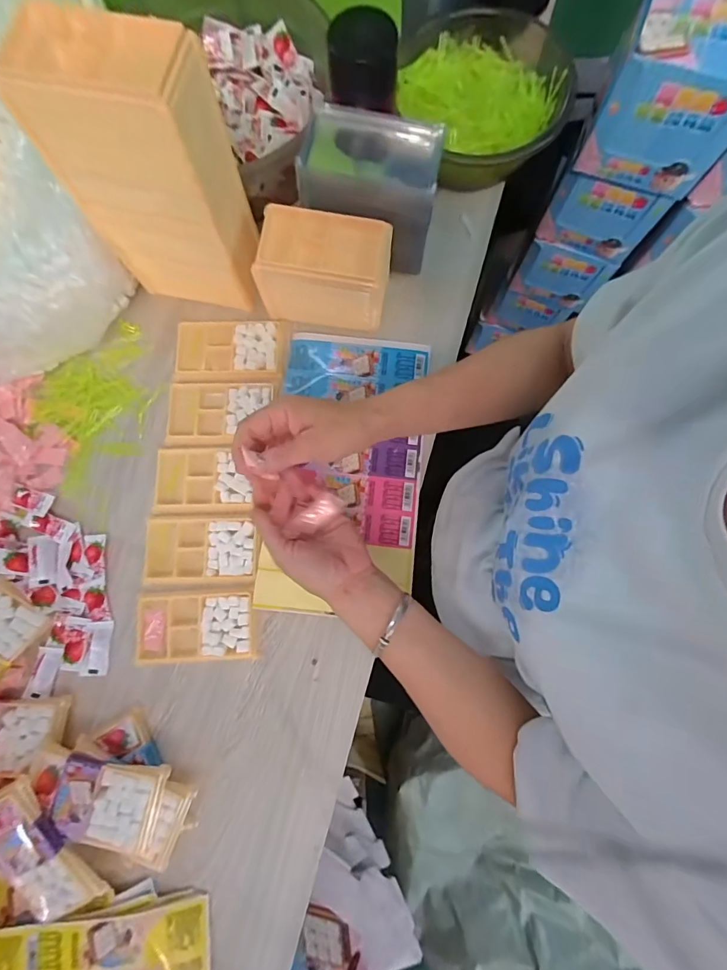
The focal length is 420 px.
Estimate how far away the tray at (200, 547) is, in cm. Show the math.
Endpoints: (144, 553), (256, 552)
Physical size ~ 12.7 cm
Size in the image = sqrt((256 - 144)**2 + (553 - 552)**2) = 112 px
Depth = focal length * physical size / size in the image = 420 * 12.7 / 112 = 47.6 cm
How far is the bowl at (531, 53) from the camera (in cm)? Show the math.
Endpoints: (487, 8), (487, 189)
Physical size ~ 22.1 cm
Size in the image = 189 - 8 = 181 px
Depth = focal length * physical size / size in the image = 420 * 22.1 / 181 = 51.3 cm
